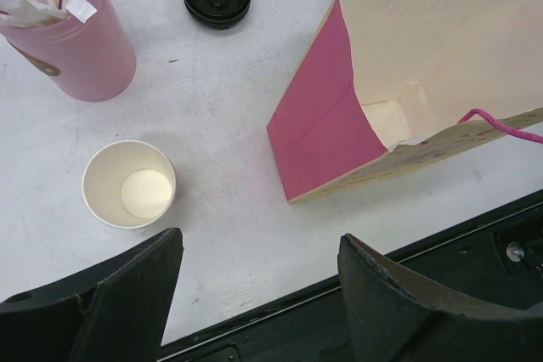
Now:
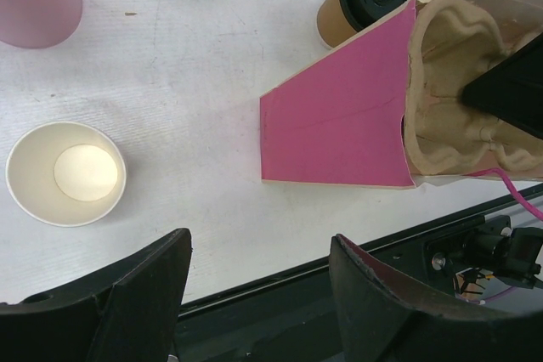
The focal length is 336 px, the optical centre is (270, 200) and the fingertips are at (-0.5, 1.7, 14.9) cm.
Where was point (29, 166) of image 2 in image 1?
[100, 184]
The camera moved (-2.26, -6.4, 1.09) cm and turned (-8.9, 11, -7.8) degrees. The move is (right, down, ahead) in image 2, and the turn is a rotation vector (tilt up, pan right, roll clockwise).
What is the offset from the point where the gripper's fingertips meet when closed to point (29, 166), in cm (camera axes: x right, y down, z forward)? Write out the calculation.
Same point in image 1: (100, 184)
Lens distortion: small
Without the rotation = (100, 184) rotated by (8.9, -11, 7.8) degrees = (11, 93)
Shift in y = 93 - 166 = -73 px
Pixels from centre = 93 - 200 = -107 px
Depth = (focal length · move down - pixels from centre · move ahead) / shift = (336 · (-6.4) - (-107) · 1.09) / (-73) = (-2150.4 - (-116.63)) / (-73) = -2033.77 / (-73) = 27.9 cm
Right of the camera ≈ -20.4 cm
Down from the camera ≈ -2.9 cm
Offset = (right, down, depth) - fingertips = (-20.4, -2.9, 27.9) - (-0.5, 1.7, 14.9) = (-19.9, -4.6, 13.0) cm
Would the fingertips close on that exact spot? no
